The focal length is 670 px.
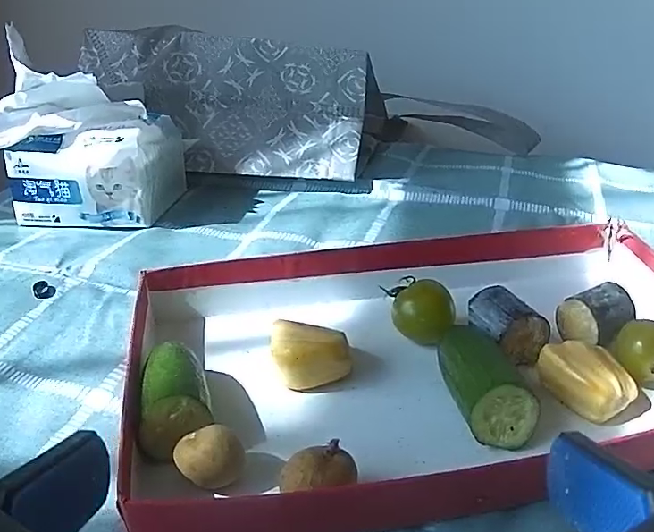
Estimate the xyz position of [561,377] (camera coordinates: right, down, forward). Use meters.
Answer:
(0.114, 0.054, 0.308)

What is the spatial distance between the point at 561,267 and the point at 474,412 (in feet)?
0.58

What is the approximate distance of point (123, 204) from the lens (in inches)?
20.16

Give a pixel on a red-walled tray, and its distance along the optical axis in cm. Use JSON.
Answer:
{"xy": [351, 516], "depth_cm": 24.1}

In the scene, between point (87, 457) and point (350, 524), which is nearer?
point (87, 457)

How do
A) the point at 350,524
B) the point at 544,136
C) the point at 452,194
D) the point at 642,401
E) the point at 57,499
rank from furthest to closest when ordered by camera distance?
the point at 544,136, the point at 452,194, the point at 642,401, the point at 350,524, the point at 57,499

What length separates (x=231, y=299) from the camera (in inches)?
15.54

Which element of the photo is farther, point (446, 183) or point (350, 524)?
point (446, 183)

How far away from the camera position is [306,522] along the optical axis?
9.37 inches

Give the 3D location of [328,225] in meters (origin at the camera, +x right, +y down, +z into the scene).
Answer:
(0.001, -0.032, 0.523)

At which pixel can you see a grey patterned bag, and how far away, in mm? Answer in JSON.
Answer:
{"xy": [262, 109], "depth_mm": 591}

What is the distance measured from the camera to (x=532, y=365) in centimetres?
34.1

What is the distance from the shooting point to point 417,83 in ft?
2.77

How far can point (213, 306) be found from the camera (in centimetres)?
39.4

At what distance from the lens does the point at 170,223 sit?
535mm

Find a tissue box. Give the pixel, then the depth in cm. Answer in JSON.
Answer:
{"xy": [96, 176], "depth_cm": 49.9}

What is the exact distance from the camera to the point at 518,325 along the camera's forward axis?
0.33 m

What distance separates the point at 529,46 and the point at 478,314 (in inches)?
21.96

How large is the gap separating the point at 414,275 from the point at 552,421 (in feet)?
0.45

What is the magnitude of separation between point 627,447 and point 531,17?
65.6cm
